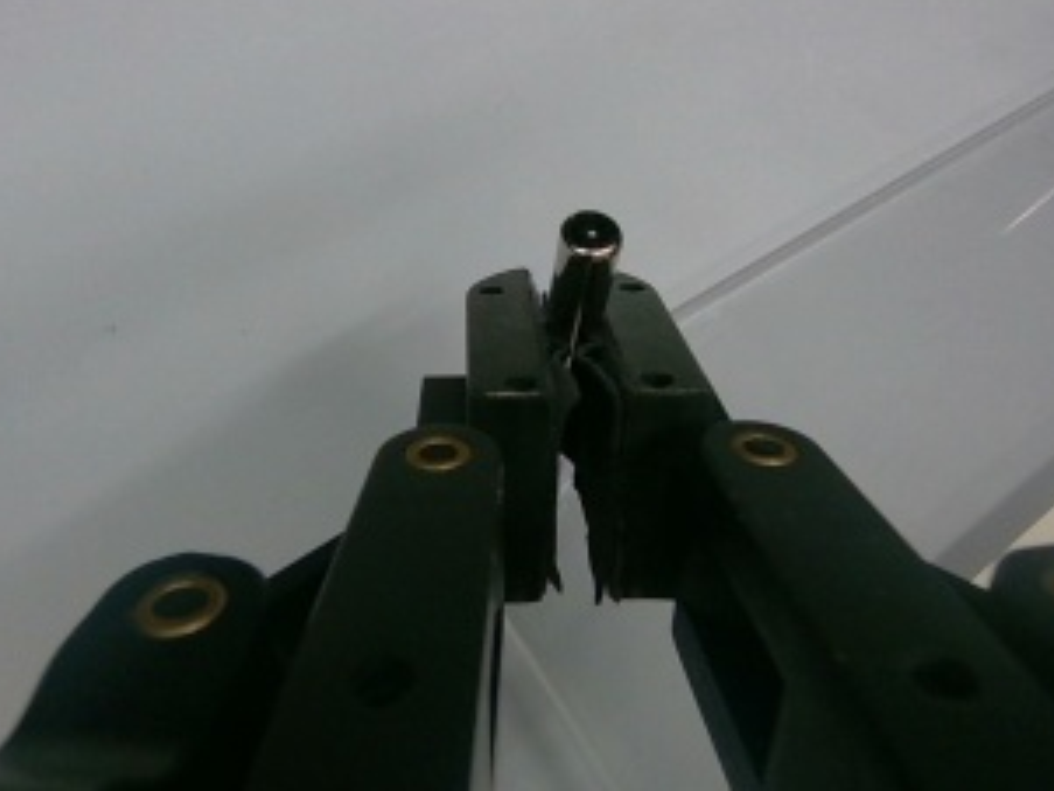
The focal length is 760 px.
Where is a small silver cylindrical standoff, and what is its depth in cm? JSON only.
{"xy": [590, 246], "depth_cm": 9.1}
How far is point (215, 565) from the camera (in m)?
0.064
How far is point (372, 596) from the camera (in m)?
0.058
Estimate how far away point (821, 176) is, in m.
0.180
